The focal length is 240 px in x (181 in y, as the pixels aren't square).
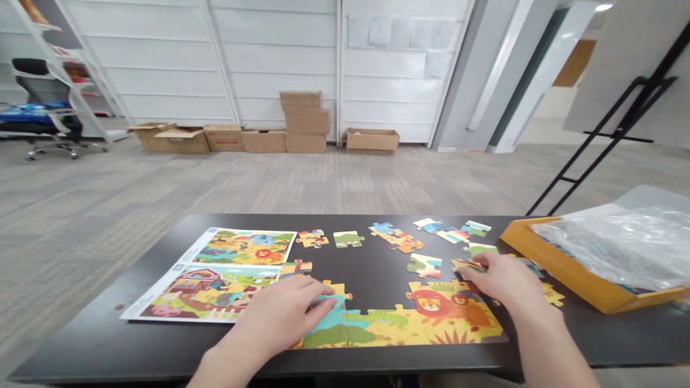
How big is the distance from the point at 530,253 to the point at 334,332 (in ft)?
1.323

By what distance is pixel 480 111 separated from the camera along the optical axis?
2.716 m

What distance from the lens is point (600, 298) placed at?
321 mm

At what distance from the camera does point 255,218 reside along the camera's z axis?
1602mm

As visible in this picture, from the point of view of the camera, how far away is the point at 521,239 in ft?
1.500

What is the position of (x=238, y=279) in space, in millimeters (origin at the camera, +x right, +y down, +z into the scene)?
(-170, 179, 368)

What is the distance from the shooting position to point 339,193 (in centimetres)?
188.3

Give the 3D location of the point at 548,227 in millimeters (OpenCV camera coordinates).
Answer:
(393, 86, 460)

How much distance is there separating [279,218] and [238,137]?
5.554 feet

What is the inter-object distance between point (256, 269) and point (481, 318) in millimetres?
354

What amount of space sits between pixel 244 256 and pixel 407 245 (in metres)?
0.304

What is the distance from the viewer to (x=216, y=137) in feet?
8.964

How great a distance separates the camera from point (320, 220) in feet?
5.160

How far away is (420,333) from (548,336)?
0.446ft

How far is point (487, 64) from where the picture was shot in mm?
2475

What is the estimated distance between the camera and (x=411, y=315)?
12.04 inches

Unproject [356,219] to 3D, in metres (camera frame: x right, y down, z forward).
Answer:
(0.074, 0.231, 1.621)

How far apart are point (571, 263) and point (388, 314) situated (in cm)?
31.1
